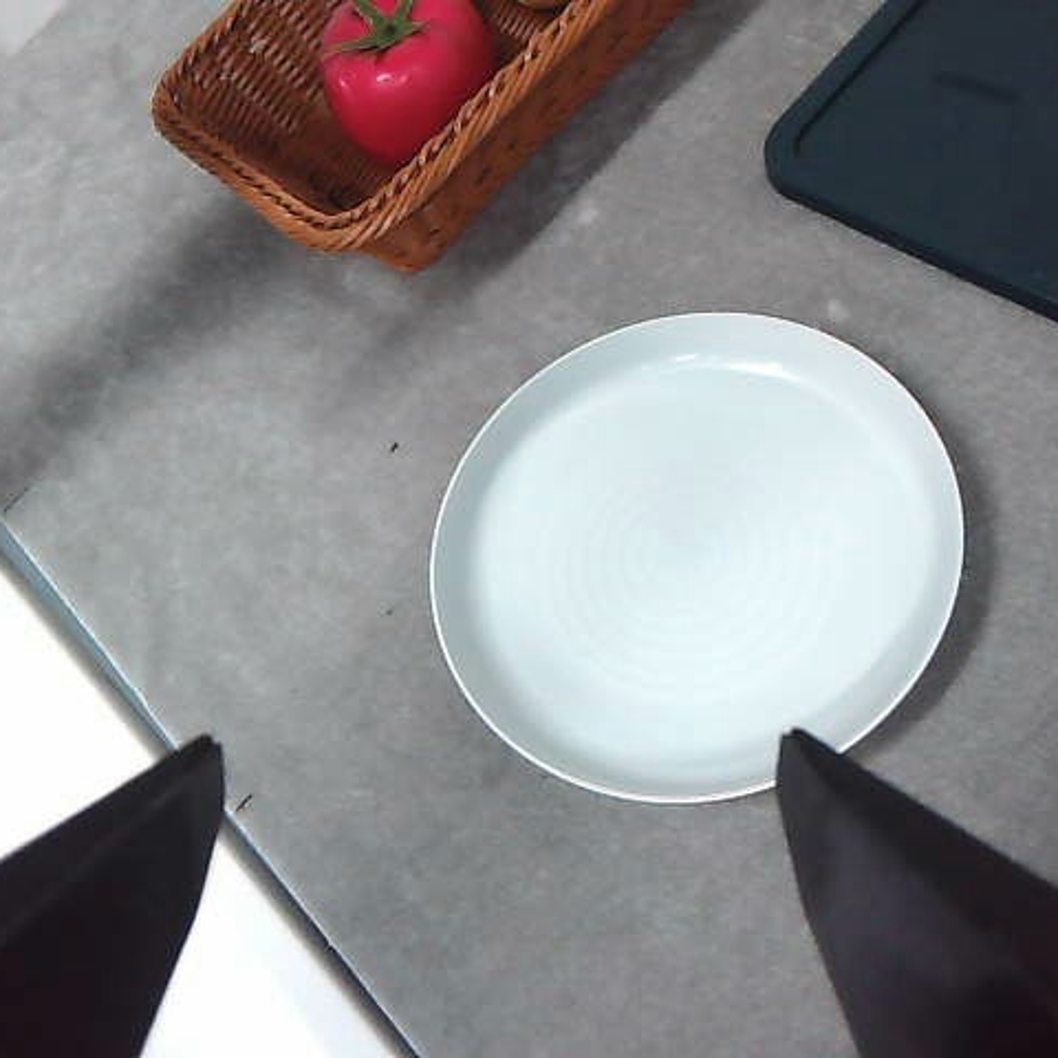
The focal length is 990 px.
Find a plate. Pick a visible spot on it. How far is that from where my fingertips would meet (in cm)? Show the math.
Where the fingertips would meet: at (508, 764), depth ≈ 12.3 cm
Plate: at (695, 560), depth ≈ 35.8 cm
Forward = object depth - fingertip depth = 35.8 - 12.3 = 23.5 cm
Right of the fingertips ≈ 6.9 cm
Down from the fingertips ≈ -1.7 cm
Straight-line distance = √(forward² + right² + down²) = √(23.5² + 6.9² + (-1.7)²) = 24.6 cm
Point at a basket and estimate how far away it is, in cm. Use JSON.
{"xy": [241, 104], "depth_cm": 52.1}
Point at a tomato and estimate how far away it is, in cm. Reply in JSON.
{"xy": [402, 60], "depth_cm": 42.4}
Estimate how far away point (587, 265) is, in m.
0.436
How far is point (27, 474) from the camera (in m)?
0.510
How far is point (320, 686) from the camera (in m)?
0.395
